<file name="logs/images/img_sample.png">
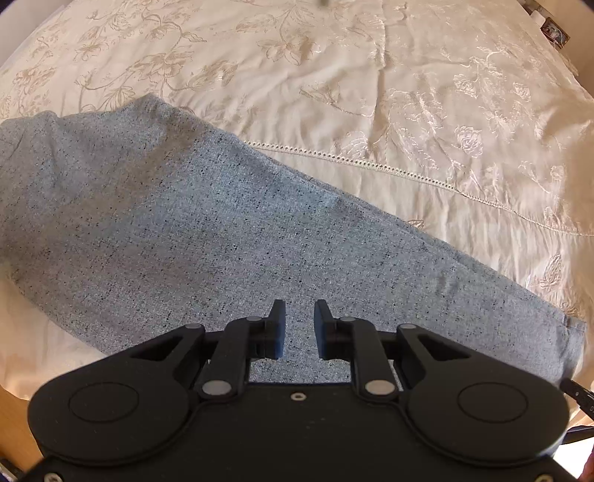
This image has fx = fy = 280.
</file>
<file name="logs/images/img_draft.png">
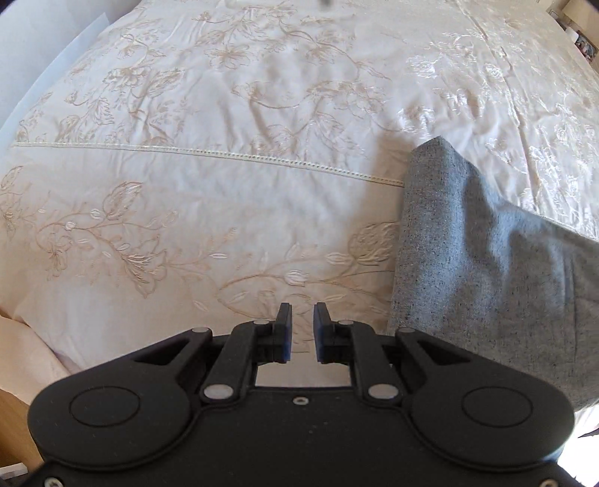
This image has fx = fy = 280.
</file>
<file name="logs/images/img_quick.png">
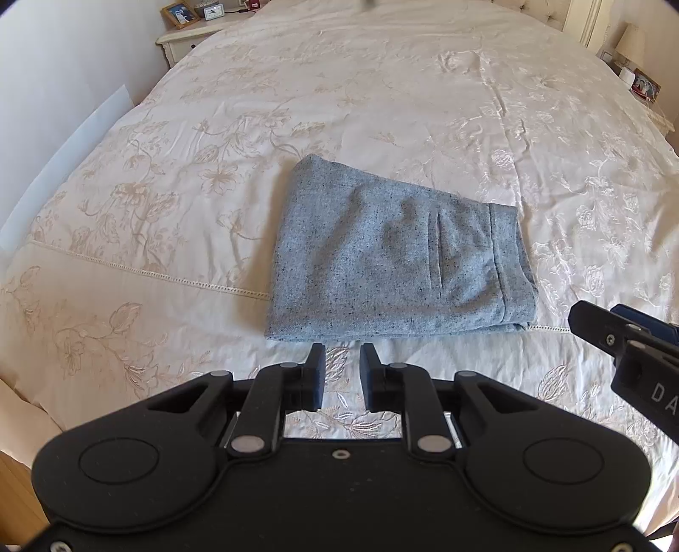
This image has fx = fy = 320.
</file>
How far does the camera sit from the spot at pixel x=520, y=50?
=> The spot at pixel x=520, y=50 sits about 85.5 centimetres away.
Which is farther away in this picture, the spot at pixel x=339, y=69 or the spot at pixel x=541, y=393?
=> The spot at pixel x=339, y=69 is further away.
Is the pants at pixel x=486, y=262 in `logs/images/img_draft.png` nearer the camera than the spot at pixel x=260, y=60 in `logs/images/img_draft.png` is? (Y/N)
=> Y.
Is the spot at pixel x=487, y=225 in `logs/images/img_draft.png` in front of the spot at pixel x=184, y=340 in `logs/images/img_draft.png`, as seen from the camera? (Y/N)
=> N.
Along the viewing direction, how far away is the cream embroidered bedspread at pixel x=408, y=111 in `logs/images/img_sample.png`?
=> Somewhere near 30.7 centimetres.
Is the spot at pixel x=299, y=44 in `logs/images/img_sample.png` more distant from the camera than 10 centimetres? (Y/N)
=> Y.
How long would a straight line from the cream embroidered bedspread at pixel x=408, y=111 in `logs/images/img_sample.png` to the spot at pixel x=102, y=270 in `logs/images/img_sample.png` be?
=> My estimate is 39.2 centimetres.
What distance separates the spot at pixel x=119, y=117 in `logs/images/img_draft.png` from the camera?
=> Close to 30.0 centimetres.
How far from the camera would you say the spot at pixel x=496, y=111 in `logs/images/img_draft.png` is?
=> Approximately 33.8 centimetres.
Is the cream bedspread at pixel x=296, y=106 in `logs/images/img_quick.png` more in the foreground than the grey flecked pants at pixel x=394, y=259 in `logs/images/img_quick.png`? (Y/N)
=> N.
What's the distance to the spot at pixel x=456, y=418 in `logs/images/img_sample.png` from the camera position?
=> Maybe 4.5 centimetres.
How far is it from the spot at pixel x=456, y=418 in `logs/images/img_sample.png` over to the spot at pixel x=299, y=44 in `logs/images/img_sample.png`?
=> Around 41.6 centimetres.
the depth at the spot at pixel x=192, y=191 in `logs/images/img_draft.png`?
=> Roughly 27.4 centimetres.
